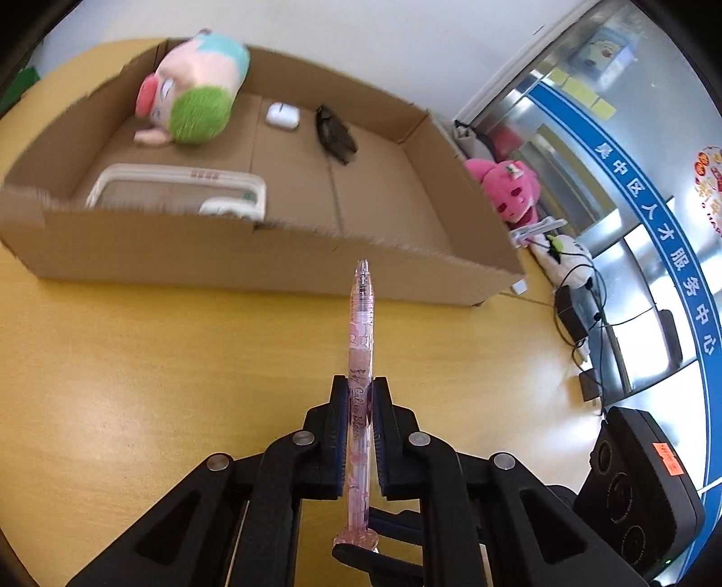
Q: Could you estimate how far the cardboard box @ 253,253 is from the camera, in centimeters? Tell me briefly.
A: The camera sees the cardboard box @ 253,253 at a depth of 13.5 centimeters.
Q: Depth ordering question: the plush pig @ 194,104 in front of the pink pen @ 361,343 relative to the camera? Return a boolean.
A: false
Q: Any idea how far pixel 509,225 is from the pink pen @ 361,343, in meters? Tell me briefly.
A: A string stretched from pixel 509,225 to the pink pen @ 361,343 would measure 0.621 meters.
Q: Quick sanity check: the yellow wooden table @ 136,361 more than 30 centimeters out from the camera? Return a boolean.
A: false
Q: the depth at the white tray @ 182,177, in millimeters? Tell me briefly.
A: In this image, the depth of the white tray @ 182,177 is roughly 180 millimeters.
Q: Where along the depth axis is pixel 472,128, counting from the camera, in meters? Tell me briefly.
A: The camera is separated from pixel 472,128 by 0.758 meters.
